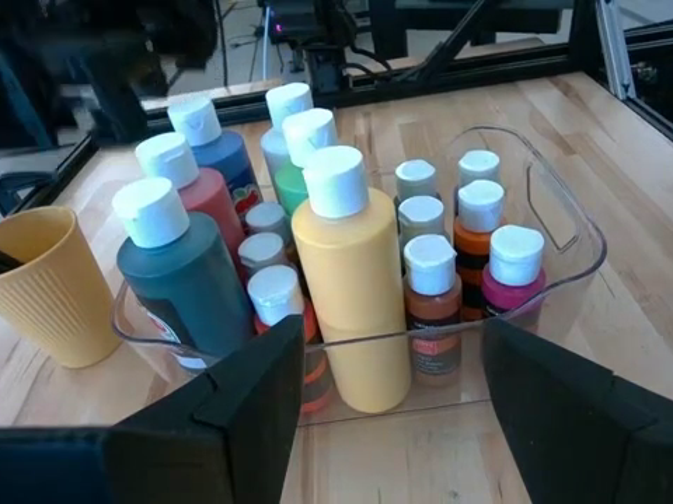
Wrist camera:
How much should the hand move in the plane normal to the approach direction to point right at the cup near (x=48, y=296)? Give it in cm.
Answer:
The gripper should go 21.5 centimetres to the left and 7.2 centimetres down.
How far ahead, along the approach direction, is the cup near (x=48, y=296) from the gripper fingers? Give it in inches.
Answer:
6.9 inches ahead.
